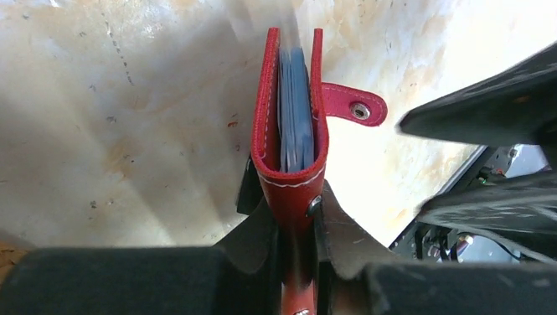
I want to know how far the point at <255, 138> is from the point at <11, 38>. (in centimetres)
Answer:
7.2 cm.
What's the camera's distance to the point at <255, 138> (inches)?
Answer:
3.6 in.
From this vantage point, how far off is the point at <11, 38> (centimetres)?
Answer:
9.9 cm.
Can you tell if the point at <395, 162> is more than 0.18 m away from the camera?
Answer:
Yes.
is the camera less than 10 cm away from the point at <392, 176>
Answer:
No.
